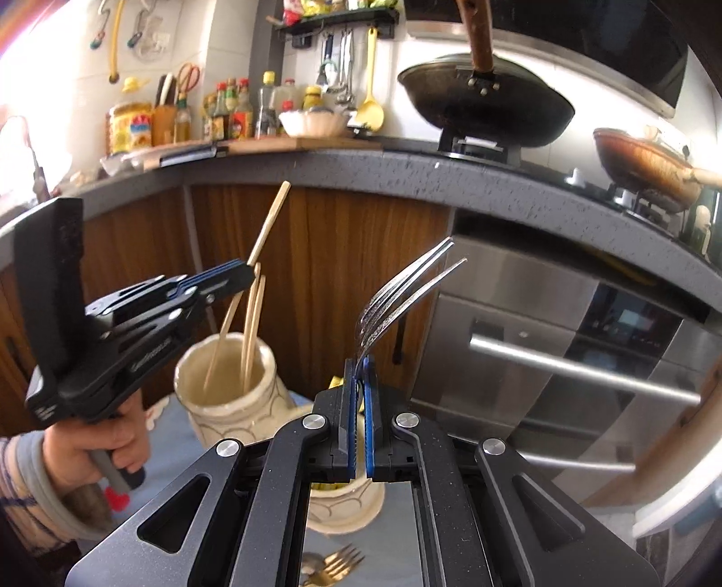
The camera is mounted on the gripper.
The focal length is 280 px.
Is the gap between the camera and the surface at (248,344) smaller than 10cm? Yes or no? no
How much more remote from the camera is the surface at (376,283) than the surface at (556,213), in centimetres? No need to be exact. 16
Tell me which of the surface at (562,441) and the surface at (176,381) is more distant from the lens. surface at (562,441)
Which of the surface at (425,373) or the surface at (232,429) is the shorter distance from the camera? surface at (232,429)
